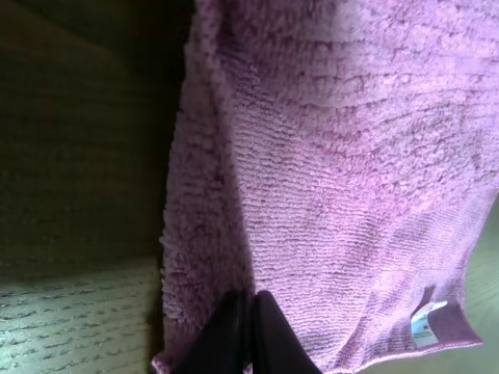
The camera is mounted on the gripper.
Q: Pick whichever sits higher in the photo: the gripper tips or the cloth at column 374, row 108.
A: The cloth at column 374, row 108
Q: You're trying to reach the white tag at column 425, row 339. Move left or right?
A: Right
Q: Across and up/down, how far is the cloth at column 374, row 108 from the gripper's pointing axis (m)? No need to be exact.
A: Right 0.05 meters, then up 0.04 meters
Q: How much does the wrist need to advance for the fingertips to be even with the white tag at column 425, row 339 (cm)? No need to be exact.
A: About 9 centimeters
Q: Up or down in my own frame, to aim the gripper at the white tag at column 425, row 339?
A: Down
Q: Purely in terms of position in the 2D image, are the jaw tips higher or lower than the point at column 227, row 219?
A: Lower
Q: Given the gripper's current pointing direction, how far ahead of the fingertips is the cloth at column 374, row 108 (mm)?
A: About 54 millimeters
